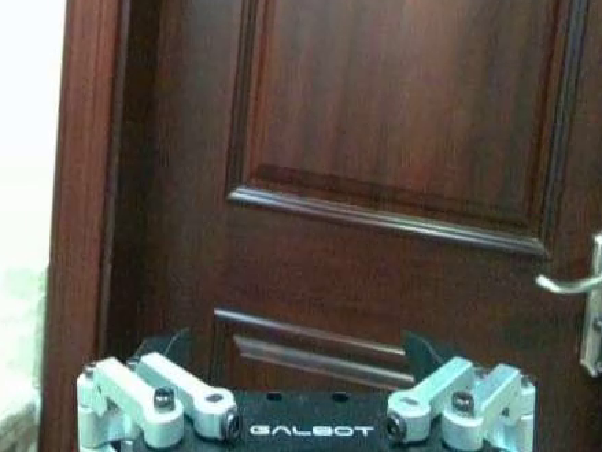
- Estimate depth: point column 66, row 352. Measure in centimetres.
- about 53 cm
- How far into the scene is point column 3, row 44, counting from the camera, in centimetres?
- about 54 cm
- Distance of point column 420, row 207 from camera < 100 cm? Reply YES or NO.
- YES
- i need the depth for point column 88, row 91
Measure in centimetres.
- about 51 cm
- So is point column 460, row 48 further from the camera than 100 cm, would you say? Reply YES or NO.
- NO
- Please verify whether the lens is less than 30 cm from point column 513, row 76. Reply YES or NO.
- NO
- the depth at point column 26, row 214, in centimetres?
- about 54 cm
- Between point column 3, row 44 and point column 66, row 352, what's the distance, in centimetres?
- about 30 cm
